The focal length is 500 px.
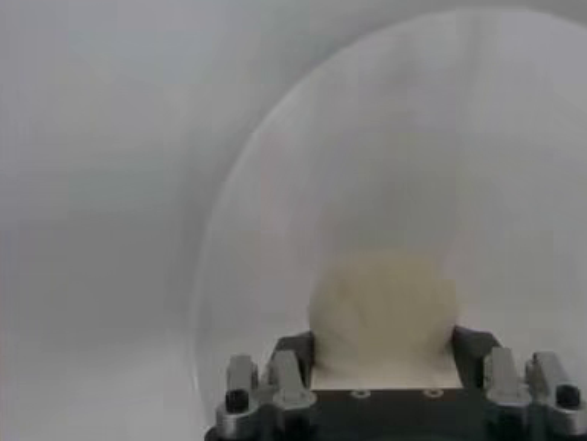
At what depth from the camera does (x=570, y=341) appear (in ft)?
0.862

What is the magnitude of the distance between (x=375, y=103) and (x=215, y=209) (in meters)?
0.096

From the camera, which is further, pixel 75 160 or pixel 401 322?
pixel 75 160

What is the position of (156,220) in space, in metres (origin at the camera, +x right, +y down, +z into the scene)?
(-0.068, 0.000, 0.264)

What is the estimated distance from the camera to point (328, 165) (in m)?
0.258

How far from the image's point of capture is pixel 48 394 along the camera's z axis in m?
0.261

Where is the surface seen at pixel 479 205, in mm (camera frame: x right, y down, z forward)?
(101, -8, 263)

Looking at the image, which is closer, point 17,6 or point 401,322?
point 401,322

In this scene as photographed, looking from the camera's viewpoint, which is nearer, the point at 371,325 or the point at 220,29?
the point at 371,325

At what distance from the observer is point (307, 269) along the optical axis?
0.260m

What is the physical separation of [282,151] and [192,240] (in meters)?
0.064

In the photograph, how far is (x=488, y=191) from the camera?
26.3cm

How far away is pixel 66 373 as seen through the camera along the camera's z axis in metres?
0.261

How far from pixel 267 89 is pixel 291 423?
175mm

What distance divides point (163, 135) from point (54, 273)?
0.086 metres

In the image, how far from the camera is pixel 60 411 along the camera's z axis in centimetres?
26.0

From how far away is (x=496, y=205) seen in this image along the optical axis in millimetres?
263

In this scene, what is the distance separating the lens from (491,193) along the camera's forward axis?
0.263m

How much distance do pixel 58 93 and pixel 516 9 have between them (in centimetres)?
24.4

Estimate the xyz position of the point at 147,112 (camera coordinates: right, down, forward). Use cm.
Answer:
(-7.2, -5.4, 26.5)

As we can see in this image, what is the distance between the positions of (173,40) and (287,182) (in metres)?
0.094
